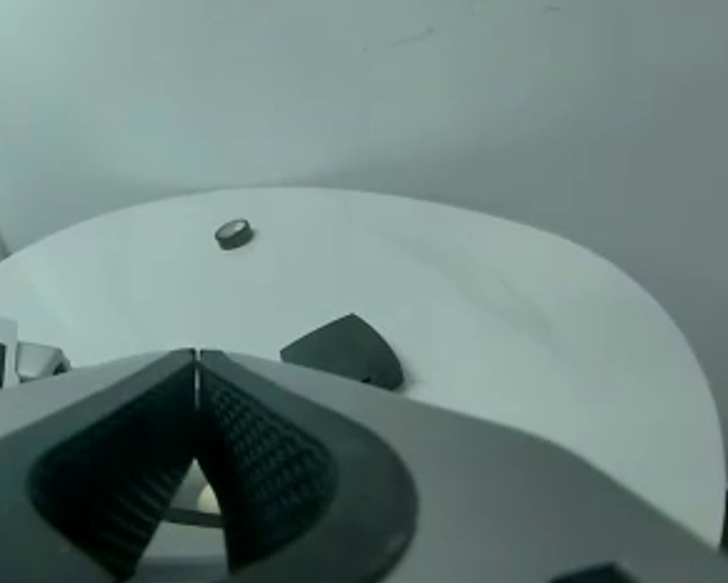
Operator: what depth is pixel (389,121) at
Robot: Roughly 47.3 centimetres from the viewpoint.
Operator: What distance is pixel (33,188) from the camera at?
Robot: Estimated at 117.1 centimetres.
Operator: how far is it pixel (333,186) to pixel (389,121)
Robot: 14.0 centimetres or so.
